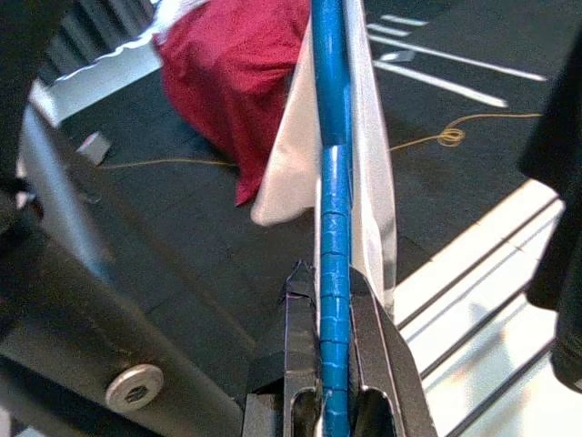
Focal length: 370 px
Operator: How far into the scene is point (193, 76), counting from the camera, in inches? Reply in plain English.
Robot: Looking through the camera, point (193, 76) is about 50.7in away.
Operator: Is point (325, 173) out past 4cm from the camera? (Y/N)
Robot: Y.
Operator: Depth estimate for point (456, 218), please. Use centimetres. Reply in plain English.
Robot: The distance from the camera to point (456, 218) is 98.1cm.
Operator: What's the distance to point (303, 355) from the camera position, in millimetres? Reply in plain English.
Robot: Looking through the camera, point (303, 355) is about 66mm away.
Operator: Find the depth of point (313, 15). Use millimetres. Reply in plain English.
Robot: The camera sees point (313, 15) at a depth of 101mm.
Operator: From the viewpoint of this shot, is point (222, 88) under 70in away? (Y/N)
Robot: Y.
